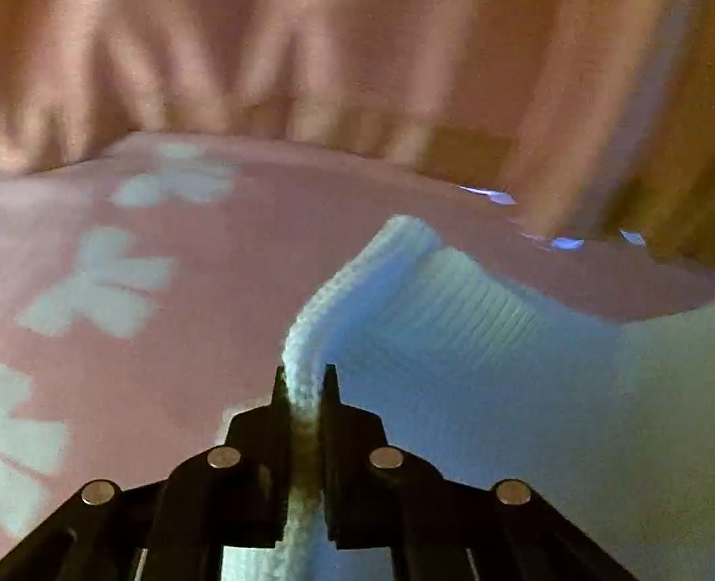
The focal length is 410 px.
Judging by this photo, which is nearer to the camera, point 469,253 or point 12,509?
point 12,509

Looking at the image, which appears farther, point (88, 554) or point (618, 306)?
point (618, 306)

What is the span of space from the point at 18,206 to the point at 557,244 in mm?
528

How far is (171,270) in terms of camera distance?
0.274m

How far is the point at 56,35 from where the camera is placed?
8.48 inches

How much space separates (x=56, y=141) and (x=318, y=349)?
1.187 ft

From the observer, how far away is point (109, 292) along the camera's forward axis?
0.247m

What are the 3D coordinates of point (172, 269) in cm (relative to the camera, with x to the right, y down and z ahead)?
(-13.2, -1.5, 27.5)

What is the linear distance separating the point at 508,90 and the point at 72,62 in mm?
383

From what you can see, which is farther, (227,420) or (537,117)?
(537,117)

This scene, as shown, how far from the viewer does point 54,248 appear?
10.09 inches

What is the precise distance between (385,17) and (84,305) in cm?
30.7

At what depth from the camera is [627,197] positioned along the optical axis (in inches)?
16.45

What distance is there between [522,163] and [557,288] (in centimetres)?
12.9

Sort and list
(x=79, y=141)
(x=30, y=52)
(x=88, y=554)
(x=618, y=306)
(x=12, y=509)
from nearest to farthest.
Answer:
(x=88, y=554), (x=12, y=509), (x=30, y=52), (x=79, y=141), (x=618, y=306)

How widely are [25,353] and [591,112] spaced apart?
0.466m

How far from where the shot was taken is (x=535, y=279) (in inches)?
13.97

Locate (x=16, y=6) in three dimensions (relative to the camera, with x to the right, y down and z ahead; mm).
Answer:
(-275, -236, 187)

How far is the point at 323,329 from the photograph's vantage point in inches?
4.84

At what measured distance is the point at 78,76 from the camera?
0.249m

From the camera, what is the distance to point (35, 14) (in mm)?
201

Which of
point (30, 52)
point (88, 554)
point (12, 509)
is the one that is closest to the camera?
point (88, 554)

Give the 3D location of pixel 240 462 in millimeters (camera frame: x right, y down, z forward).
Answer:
(-23, 35, 76)
